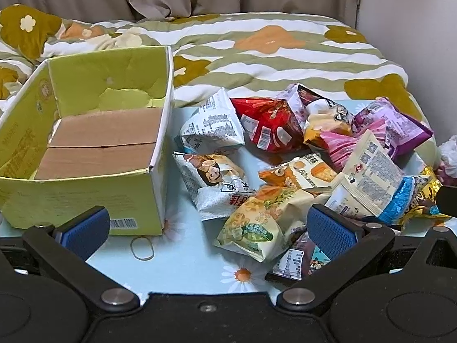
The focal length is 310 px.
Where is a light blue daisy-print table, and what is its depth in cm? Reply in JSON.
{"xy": [189, 247], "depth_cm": 36.3}
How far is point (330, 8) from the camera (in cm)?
150.2
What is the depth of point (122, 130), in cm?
52.5
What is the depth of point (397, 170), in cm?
28.7
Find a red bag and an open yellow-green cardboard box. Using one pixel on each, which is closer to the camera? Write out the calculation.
Red bag: at (265, 120), depth: about 44.5 cm
Open yellow-green cardboard box: at (78, 140), depth: about 50.9 cm
Compare the depths: 44.5 < 50.9
Closer: red bag
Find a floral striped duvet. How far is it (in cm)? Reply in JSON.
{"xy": [255, 50], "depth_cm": 111.7}
